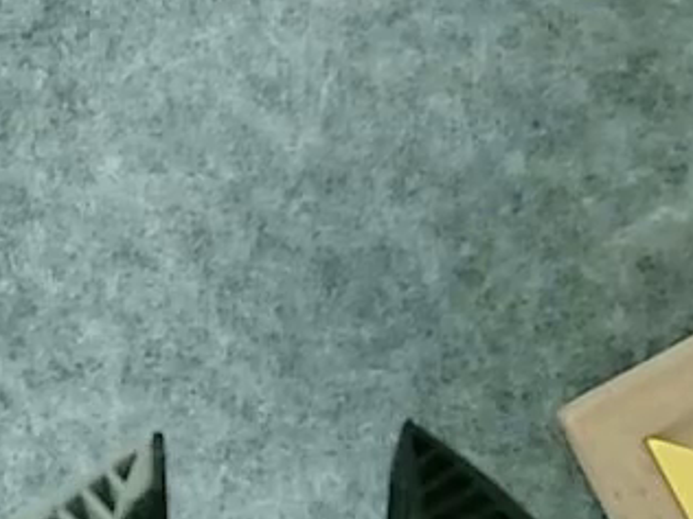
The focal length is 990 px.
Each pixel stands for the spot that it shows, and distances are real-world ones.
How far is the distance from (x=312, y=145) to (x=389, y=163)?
0.014 meters

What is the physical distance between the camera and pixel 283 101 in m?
0.176

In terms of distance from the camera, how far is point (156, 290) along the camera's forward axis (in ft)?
0.570

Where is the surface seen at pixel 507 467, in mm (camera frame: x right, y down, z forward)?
(28, 37, 174)

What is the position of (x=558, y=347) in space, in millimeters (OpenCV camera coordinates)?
(37, 15, 176)

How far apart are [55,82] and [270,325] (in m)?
0.057

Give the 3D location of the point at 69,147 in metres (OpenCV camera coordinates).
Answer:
(-0.049, -0.020, 0.174)

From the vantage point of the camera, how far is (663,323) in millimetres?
177

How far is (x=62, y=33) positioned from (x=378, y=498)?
0.099 metres

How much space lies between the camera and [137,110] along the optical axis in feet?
0.572

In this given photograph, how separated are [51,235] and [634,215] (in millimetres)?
102

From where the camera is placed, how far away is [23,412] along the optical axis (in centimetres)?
17.2

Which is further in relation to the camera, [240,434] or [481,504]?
[240,434]

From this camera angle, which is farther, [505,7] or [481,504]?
[505,7]

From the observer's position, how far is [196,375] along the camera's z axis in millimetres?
173

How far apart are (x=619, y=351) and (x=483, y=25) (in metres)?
0.062

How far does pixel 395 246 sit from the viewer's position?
176 millimetres

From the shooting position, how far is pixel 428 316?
0.575 ft

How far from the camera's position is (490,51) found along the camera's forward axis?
17.8 centimetres

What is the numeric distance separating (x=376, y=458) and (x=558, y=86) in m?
0.072

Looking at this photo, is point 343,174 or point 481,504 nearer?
point 481,504
